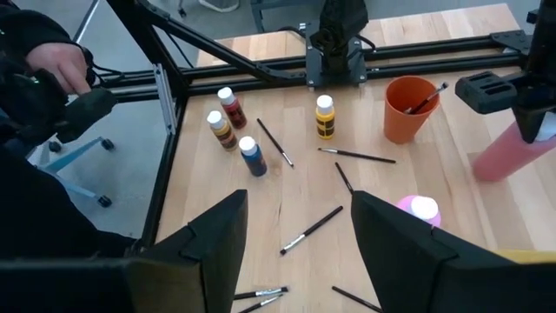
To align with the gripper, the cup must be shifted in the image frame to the left.
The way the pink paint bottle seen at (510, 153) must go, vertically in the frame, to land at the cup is up.
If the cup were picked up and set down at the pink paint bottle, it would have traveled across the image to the right.
